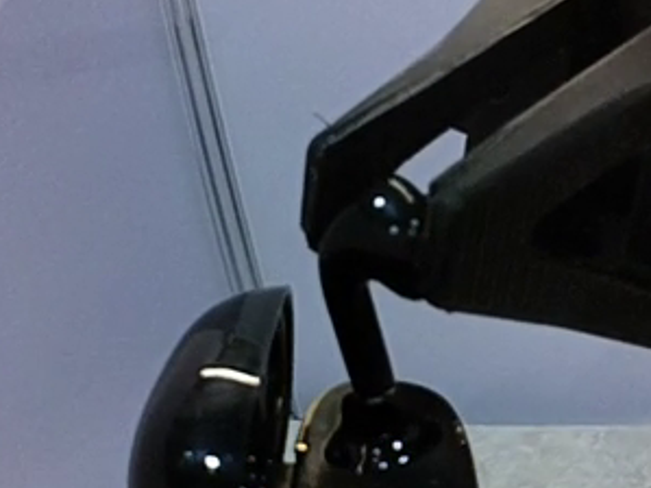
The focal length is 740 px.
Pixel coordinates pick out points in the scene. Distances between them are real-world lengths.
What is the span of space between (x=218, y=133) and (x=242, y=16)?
0.15 meters

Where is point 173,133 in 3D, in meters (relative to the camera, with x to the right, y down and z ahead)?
(-0.188, -0.135, 0.895)

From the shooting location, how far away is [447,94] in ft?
0.36

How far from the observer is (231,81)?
912 millimetres

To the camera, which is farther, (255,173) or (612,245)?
(255,173)

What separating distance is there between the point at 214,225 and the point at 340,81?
0.831ft

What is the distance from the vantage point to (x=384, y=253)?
92 millimetres

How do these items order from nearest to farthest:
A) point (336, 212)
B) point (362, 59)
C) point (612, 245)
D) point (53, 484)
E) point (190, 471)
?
point (190, 471) → point (336, 212) → point (612, 245) → point (53, 484) → point (362, 59)

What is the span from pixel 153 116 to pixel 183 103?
6.3 centimetres

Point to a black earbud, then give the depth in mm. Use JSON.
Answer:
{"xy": [358, 321], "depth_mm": 100}

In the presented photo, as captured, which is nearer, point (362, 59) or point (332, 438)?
point (332, 438)

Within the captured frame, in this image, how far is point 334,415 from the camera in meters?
0.09

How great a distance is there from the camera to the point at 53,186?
0.73 m

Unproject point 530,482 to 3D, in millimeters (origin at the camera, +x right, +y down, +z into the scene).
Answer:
(190, 223, 650)

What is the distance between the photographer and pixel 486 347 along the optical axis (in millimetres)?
834

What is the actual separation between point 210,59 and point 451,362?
1.578 ft

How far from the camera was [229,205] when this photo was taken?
3.127ft

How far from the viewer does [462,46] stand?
4.44 inches
